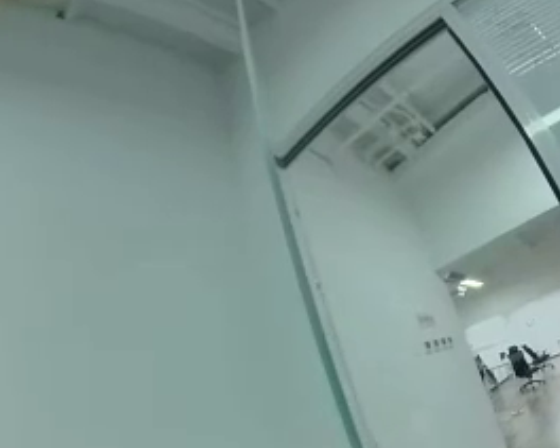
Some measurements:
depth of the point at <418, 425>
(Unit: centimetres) 139.3 centimetres
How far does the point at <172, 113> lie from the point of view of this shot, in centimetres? 164.8 centimetres
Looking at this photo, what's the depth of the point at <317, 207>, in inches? 77.5 inches
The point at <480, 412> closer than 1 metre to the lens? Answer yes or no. No
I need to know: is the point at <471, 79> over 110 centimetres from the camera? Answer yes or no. Yes
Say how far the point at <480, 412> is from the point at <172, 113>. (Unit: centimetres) 283.2 centimetres
